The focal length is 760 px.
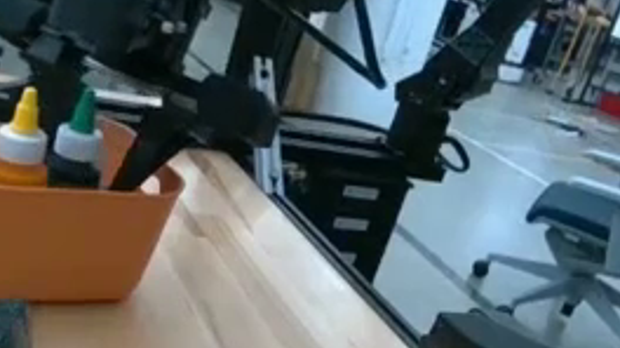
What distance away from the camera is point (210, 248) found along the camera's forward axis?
574 millimetres

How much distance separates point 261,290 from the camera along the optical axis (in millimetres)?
537

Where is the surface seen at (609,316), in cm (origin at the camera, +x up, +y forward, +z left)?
(-41.7, 239.0, -85.0)

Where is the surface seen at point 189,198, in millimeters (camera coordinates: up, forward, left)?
(-21, 644, 105)

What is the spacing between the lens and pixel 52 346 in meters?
0.406

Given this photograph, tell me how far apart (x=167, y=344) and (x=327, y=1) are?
220 millimetres

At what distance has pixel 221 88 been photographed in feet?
1.443

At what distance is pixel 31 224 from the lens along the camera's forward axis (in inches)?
15.98

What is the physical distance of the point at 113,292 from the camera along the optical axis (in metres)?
0.456

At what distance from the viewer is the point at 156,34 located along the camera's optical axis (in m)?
0.419

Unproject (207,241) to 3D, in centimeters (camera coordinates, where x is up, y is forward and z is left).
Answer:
(-5.2, 58.2, 8.0)

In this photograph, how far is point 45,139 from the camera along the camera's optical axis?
427 mm

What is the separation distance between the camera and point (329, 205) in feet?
3.606
